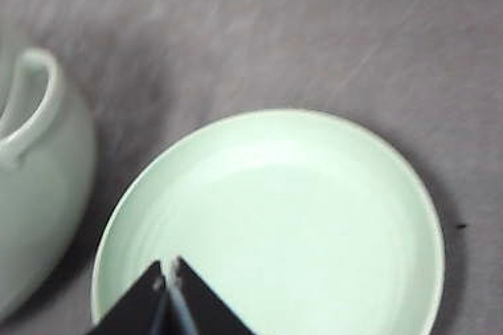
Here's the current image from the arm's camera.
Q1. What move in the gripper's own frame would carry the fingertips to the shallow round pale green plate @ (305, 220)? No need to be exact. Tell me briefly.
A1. Move 3 in right, 4 in down and 8 in forward.

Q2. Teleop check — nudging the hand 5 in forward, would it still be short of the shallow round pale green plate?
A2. yes

